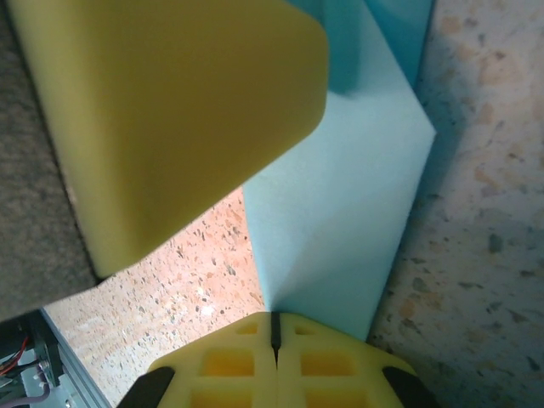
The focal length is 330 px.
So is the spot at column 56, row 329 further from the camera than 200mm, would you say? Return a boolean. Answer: true
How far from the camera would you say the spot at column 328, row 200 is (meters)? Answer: 0.071m or so.
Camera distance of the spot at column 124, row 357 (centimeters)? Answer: 20.3cm, roughly.
